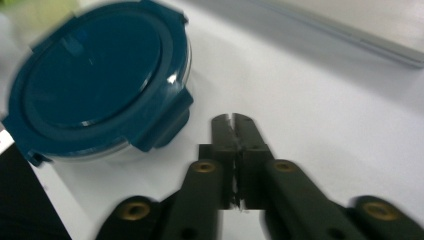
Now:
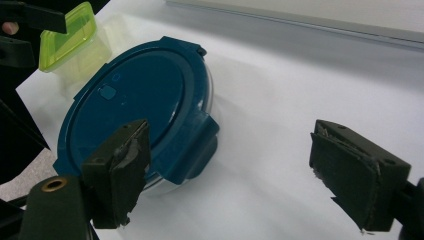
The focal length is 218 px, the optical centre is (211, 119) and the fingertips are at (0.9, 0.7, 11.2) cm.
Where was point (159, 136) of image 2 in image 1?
[129, 102]
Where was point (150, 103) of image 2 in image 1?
[122, 66]
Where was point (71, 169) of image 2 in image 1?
[23, 125]
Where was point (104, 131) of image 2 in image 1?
[67, 89]
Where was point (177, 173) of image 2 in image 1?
[145, 140]
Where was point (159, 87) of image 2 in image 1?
[134, 51]
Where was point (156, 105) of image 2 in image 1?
[129, 69]
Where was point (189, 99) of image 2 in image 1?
[165, 68]
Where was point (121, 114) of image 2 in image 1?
[87, 73]
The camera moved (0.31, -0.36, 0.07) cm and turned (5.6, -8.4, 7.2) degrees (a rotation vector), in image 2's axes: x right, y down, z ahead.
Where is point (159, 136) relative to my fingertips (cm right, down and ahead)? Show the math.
In image 1: (129, 102)
Lens distortion: small
Corrected for the turn = (129, 102) rotated by (-5.6, 8.4, -7.2) degrees = (164, 132)
Parallax in x = 164 - 159 = 5 px, too small to triangulate
Estimated depth: about 15.0 cm
Right of the camera = (x - centre x) * depth / focal length = (159 - 211) * 15.0 / 218 = -3.6 cm
Down from the camera = (y - centre y) * depth / focal length = (136 - 119) * 15.0 / 218 = 1.2 cm
Offset = (right, down, depth) - fingertips = (-3.6, 1.2, 15.0) - (0.9, 0.7, 11.2) = (-4.5, 0.5, 3.8) cm
Would closing now pinch that exact spot? no
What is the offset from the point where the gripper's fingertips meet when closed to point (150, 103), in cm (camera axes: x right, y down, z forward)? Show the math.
In image 1: (122, 66)
Lens distortion: small
Corrected for the turn = (122, 66) rotated by (-5.6, 8.4, -7.2) degrees = (154, 99)
Parallax in x = 154 - 150 = 4 px, too small to triangulate
Estimated depth: about 16.9 cm
Right of the camera = (x - centre x) * depth / focal length = (150 - 211) * 16.9 / 218 = -4.7 cm
Down from the camera = (y - centre y) * depth / focal length = (103 - 119) * 16.9 / 218 = -1.2 cm
Offset = (right, down, depth) - fingertips = (-4.7, -1.2, 16.9) - (0.9, 0.7, 11.2) = (-5.6, -1.9, 5.7) cm
Would closing now pinch that exact spot? no
